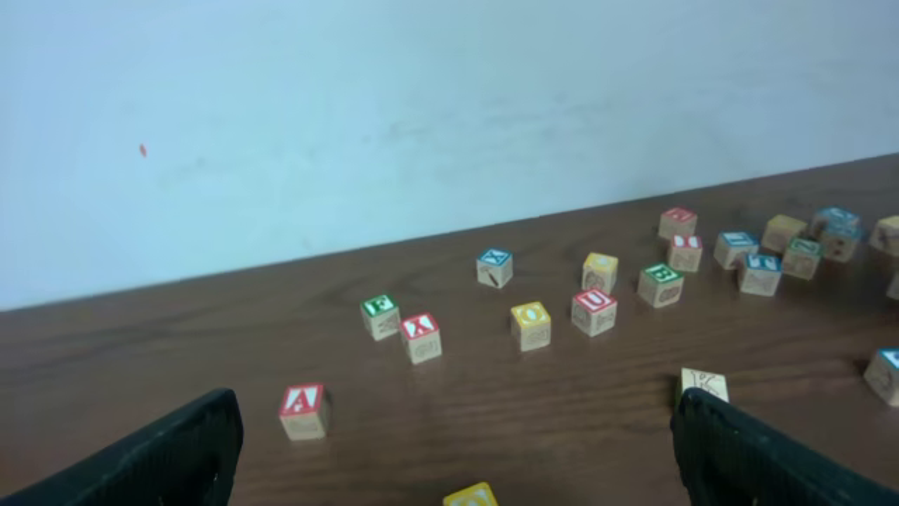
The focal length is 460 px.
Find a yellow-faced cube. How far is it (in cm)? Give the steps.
Pixel: (531, 323)
Opposite edges: (530, 302), (530, 349)
Span in pixels = 349 - 302 = 47 px
Actual span ≈ 4.3 cm
Depth = focal length · actual span / span in pixels = 460 · 4.3 / 47 = 42.1 cm
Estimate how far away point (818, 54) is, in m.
0.604
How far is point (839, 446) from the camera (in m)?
0.320
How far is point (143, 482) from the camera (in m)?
0.068
